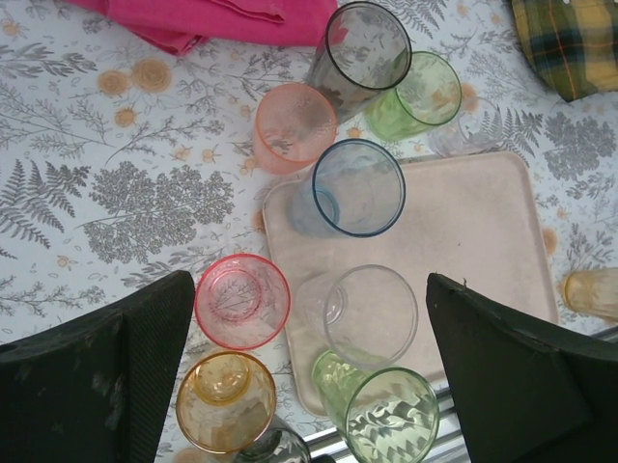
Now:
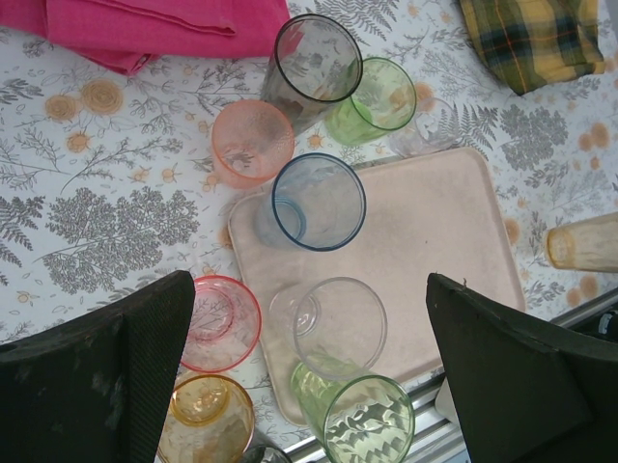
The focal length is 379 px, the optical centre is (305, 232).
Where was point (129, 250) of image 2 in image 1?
[165, 225]
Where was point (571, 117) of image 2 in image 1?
out of view
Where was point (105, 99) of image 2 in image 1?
[154, 78]
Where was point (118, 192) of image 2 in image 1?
[159, 168]
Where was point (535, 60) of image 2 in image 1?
[587, 66]
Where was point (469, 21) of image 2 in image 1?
[520, 24]
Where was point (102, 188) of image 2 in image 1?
[144, 163]
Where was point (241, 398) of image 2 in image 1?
[264, 381]
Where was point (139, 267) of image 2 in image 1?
[173, 243]
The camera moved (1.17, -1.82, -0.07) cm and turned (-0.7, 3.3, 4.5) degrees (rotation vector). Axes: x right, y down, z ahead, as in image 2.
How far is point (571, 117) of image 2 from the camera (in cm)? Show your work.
In image 1: out of view, so can't triangulate
Estimated depth ≈ 63.1 cm
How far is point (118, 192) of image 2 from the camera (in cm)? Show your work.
In image 1: (159, 168)
Lens distortion: small
Corrected for the turn = (159, 168) rotated by (0.7, -3.3, -4.5) degrees = (128, 174)
Parallax in y = 174 − 192 = -18 px
Pixels from centre = 174 − 232 = -58 px
Depth = (focal length × move down − pixels from centre × move ahead) ÷ parallax = (379 × (-1.82) − (-58) × (-0.07)) ÷ (-18) = (-689.78 − 4.06) ÷ (-18) = -693.84 ÷ (-18) = 38.5 cm
